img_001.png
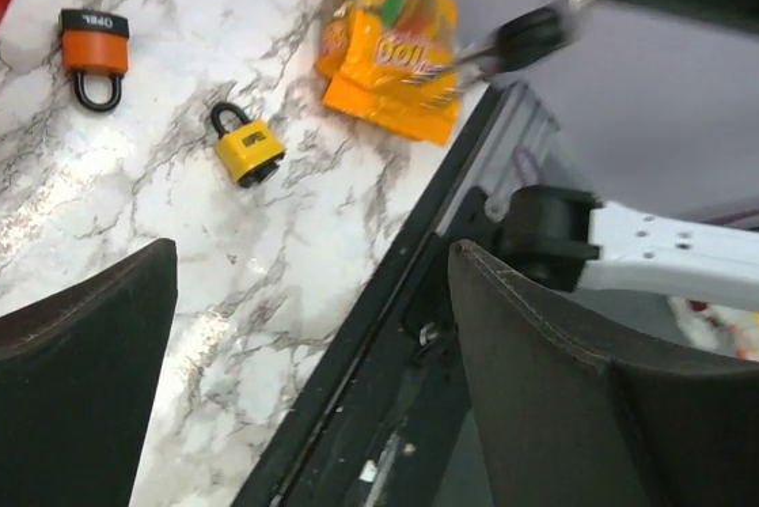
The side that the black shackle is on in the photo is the left.
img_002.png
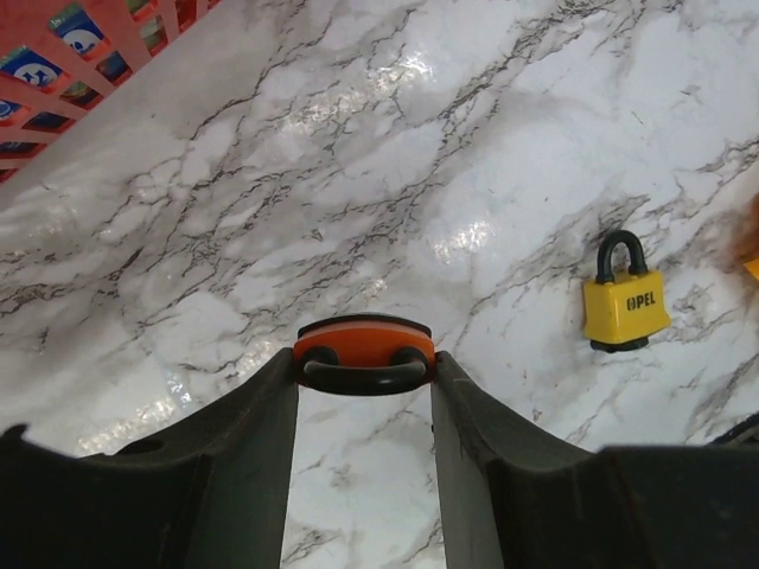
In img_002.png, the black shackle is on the right.
